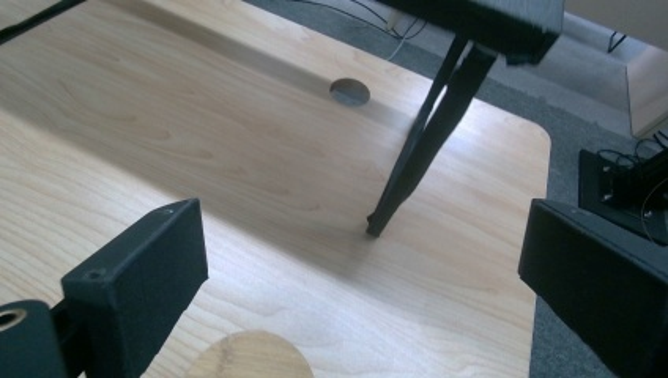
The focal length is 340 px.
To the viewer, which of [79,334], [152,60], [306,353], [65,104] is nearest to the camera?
[79,334]

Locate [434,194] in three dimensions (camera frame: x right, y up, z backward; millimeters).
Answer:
(102, -4, -344)

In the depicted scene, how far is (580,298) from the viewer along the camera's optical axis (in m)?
0.075

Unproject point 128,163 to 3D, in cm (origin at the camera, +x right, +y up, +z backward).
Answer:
(-18.6, 2.5, -30.9)

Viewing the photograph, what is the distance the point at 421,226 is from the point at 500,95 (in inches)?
53.11

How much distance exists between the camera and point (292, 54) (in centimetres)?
42.1

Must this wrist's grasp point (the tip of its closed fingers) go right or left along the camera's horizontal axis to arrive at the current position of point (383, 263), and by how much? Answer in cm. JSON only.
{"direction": "right", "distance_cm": 3.5}

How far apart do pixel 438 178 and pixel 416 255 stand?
0.092 m

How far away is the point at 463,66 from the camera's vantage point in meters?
0.153

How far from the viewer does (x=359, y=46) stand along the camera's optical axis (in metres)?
1.480

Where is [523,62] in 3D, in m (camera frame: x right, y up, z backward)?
(0.077, 0.051, -0.137)

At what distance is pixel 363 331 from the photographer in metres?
0.268

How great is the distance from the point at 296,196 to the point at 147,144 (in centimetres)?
15.1

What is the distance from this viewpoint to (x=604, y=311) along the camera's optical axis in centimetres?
7.0

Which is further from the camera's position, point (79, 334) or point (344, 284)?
point (344, 284)

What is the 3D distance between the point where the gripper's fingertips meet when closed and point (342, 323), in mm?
183

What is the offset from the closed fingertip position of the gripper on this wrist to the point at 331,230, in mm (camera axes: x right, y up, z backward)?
(-10, -28, -194)

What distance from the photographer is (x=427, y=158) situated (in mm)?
200

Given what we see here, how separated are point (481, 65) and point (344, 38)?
4.910 ft

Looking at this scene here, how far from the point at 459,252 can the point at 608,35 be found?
228.3 centimetres

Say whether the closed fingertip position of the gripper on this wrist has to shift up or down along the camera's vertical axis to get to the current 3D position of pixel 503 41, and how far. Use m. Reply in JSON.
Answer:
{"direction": "up", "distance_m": 0.067}

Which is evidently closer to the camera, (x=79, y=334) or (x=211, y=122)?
(x=79, y=334)

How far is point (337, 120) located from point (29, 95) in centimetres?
30.5

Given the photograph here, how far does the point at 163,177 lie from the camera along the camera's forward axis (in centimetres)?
30.7

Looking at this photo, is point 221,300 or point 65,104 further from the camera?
point 65,104

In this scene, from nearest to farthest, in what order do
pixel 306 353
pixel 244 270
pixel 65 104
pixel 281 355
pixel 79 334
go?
1. pixel 79 334
2. pixel 281 355
3. pixel 306 353
4. pixel 244 270
5. pixel 65 104

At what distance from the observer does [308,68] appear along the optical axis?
41.2 centimetres
